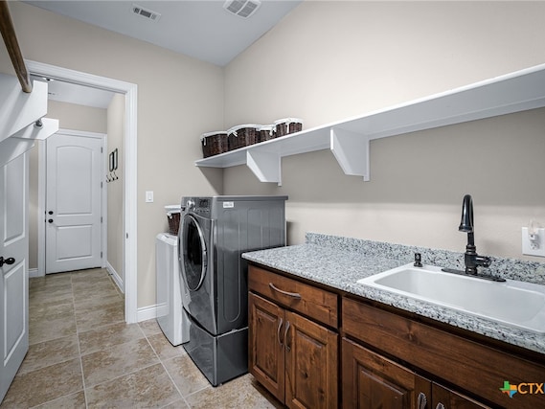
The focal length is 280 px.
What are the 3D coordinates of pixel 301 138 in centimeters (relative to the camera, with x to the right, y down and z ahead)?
(19, -44, 185)

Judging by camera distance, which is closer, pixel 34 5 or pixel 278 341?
pixel 278 341

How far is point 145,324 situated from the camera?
8.76 ft

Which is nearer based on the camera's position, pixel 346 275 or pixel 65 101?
pixel 346 275

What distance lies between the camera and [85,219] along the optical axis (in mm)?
4648

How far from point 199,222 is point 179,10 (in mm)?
1768

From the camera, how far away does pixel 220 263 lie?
5.85 feet

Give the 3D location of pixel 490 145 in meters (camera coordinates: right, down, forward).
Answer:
(0.99, -0.27, 1.26)

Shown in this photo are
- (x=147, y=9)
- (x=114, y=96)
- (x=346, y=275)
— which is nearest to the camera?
(x=346, y=275)

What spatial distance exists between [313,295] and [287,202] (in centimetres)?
116

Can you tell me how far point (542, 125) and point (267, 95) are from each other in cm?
198

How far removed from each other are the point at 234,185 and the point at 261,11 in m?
1.61

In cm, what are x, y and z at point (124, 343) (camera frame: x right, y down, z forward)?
(-121, 114, 233)

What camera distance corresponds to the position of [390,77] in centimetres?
164

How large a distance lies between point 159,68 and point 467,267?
10.0 feet

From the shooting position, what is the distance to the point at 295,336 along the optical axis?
1395 mm

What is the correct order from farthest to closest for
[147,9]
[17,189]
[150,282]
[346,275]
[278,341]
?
[150,282] > [147,9] > [17,189] > [278,341] > [346,275]

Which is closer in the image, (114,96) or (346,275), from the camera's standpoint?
(346,275)

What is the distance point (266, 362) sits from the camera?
1.59 meters

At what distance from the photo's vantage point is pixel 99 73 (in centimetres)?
254

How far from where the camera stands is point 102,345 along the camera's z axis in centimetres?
230

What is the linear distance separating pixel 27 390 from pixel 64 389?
224 millimetres

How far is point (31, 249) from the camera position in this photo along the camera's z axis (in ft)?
13.7
